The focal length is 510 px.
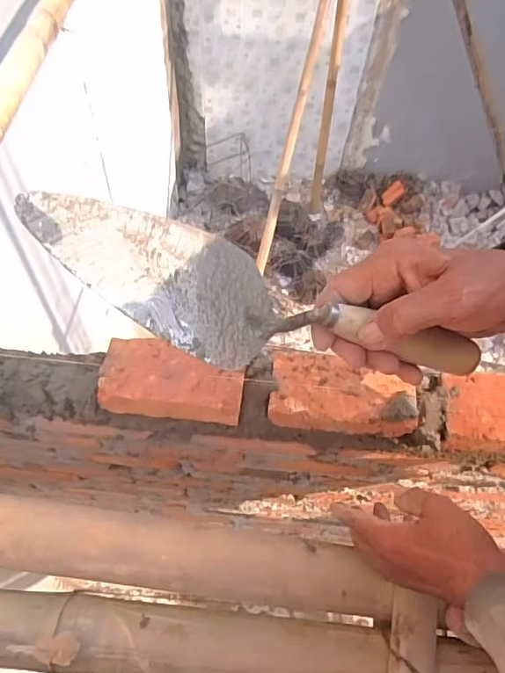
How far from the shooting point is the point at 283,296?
291.0 cm

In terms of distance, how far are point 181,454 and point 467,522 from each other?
1.193ft

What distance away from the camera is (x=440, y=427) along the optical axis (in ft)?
1.753

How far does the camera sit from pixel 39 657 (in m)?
0.421

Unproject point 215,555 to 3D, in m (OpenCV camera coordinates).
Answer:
(-0.033, 0.197, 0.454)

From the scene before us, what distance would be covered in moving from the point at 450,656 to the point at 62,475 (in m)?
0.596

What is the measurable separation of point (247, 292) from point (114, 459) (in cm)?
43.5

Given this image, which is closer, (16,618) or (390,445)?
(16,618)

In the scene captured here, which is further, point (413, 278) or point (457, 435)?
point (457, 435)

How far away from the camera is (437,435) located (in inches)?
21.03

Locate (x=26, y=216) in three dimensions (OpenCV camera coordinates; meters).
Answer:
(-0.124, -0.066, 0.279)

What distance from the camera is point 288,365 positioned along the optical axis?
21.97 inches

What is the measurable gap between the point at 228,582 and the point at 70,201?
350 mm

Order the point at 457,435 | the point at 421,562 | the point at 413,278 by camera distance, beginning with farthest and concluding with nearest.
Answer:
the point at 457,435, the point at 421,562, the point at 413,278

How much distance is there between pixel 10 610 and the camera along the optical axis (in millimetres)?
427

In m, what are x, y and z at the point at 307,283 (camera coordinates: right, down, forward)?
(0.320, -0.310, 2.947)

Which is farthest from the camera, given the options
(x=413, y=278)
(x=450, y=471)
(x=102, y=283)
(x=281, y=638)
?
(x=450, y=471)

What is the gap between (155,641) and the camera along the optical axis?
1.394 feet

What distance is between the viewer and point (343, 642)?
442 millimetres

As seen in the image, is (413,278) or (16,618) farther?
(16,618)

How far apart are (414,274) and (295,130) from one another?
2.320m

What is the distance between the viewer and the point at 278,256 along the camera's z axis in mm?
2951

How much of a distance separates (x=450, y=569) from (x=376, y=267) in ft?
0.787
